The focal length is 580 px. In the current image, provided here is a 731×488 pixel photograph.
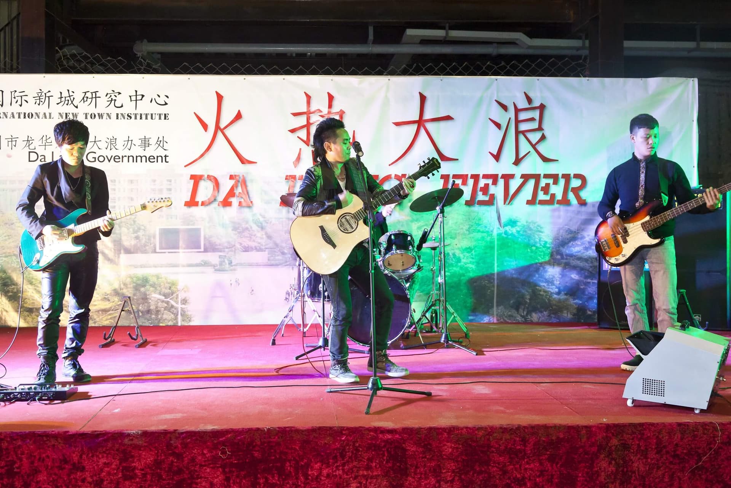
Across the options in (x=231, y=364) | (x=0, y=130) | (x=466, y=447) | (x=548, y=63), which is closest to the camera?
(x=466, y=447)

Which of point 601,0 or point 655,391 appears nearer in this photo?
point 655,391

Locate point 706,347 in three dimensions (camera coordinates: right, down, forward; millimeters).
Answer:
(1964, 593, 3346)

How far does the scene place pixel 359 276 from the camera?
14.3 ft

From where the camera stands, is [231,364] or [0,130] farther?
[0,130]

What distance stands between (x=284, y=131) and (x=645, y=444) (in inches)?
211

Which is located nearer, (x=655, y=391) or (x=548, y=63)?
(x=655, y=391)

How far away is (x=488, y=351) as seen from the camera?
547 centimetres

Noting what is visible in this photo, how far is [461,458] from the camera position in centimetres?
303

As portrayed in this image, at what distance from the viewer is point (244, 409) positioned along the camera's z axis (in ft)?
11.4

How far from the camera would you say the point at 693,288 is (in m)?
6.59

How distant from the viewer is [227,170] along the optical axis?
7.14 m

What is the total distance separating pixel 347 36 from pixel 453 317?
4.83 meters

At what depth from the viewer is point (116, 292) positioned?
7.14m

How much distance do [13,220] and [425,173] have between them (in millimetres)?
5534

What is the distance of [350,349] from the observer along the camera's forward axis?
18.4 feet

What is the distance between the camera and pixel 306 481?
2.98m

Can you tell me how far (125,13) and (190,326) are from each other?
4230 mm

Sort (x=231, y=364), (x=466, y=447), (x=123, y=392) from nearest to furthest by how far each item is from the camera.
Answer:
(x=466, y=447) < (x=123, y=392) < (x=231, y=364)

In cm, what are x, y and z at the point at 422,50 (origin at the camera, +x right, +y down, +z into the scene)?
(82, -278, 837)

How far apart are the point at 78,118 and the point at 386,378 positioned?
514 cm

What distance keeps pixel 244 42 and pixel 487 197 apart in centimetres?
472

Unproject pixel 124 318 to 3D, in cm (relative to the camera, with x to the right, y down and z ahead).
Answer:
(-297, 92, 715)
